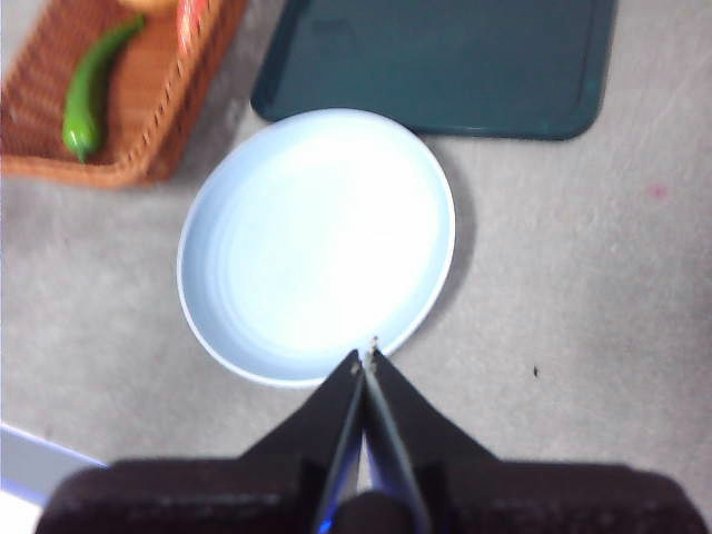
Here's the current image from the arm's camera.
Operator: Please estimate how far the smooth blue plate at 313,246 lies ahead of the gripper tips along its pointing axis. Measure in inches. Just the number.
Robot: 9.4
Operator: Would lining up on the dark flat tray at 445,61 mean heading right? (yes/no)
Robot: Yes.
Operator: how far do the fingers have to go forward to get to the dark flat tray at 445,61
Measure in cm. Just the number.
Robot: 30.3
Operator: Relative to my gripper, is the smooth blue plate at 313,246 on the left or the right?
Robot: left
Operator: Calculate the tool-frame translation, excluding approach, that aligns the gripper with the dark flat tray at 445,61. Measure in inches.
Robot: right 2.4, then up 3.1
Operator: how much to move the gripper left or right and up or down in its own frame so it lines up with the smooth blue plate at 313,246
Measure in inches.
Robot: left 1.5, then down 1.8
